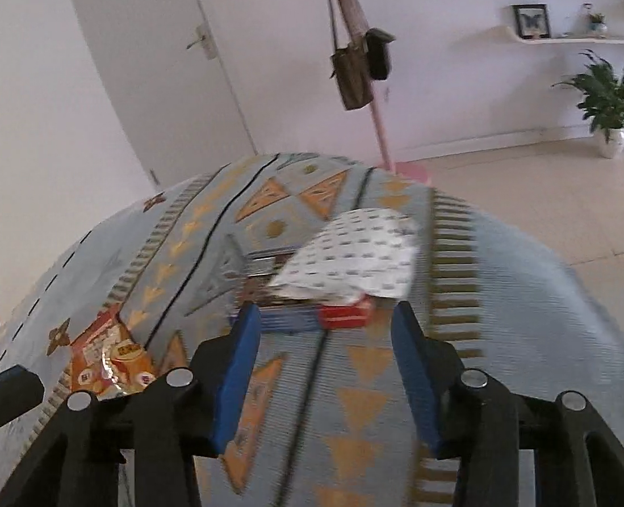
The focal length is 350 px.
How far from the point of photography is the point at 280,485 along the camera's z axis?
14.2 centimetres

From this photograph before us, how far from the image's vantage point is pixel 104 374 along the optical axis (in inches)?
7.92

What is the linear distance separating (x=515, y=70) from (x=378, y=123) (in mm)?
766

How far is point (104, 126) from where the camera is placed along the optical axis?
1.727 metres

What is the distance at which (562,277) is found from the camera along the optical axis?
0.603 feet

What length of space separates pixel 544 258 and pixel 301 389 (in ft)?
0.585

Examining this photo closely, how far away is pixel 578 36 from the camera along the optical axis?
3.452ft

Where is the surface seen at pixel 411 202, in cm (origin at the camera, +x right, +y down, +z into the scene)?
(7.7, -3.9, 26.2)

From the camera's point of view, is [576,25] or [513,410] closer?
[513,410]

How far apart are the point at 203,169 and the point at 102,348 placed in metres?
1.971

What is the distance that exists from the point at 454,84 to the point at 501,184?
0.535 meters

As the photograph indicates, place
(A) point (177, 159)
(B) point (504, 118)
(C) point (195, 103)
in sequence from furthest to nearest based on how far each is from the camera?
1. (A) point (177, 159)
2. (C) point (195, 103)
3. (B) point (504, 118)

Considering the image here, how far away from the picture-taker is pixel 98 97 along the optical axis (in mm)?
1657

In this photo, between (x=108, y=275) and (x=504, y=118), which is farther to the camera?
(x=504, y=118)

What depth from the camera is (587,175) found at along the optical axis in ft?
3.979

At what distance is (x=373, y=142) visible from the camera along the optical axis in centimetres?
172.8

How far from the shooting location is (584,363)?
0.430ft

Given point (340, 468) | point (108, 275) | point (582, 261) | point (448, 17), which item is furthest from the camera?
point (448, 17)

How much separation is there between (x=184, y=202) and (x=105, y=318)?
174 mm

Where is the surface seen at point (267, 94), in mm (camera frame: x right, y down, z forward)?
(-237, -808, 1648)

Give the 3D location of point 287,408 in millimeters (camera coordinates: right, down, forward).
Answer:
(-14, 83, 173)

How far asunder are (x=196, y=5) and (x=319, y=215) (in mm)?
1720

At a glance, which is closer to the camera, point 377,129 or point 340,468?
point 340,468
